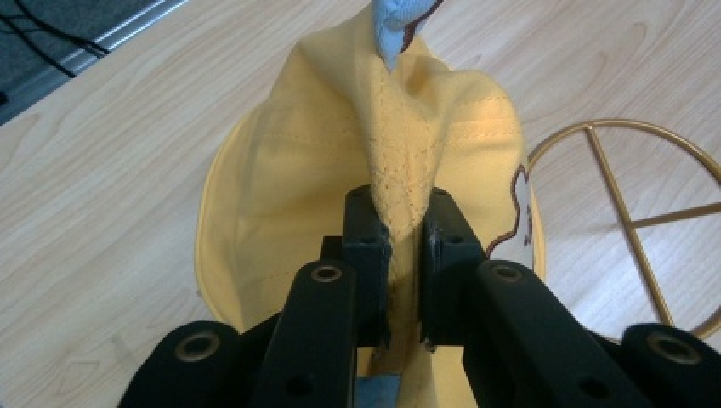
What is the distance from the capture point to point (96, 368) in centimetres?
24.4

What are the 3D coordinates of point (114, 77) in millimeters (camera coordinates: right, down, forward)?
(-194, -101, 291)

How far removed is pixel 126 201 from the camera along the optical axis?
0.880 ft

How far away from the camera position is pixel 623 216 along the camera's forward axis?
253 millimetres

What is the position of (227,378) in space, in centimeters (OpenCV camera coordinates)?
(-1.9, 2.5, 5.3)

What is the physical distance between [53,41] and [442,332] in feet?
4.501

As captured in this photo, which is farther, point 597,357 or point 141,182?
point 141,182

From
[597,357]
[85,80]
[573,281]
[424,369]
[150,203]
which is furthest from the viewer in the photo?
[85,80]

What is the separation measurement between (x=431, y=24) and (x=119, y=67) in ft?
0.825

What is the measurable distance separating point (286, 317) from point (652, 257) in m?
0.284

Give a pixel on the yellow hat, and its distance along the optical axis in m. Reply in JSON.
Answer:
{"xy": [400, 160], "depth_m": 0.094}

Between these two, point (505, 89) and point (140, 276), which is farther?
point (505, 89)

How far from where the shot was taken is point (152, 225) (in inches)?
10.39

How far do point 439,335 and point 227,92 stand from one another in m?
0.263

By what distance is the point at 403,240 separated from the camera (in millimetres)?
91

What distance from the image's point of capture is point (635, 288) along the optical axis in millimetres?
245

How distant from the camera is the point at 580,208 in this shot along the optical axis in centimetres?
25.7

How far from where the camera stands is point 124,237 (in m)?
0.262
